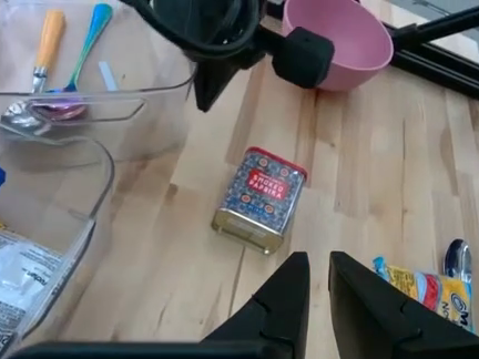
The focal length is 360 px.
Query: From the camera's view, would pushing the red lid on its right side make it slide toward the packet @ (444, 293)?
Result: No
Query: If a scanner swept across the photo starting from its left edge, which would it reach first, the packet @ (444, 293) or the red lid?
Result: The red lid
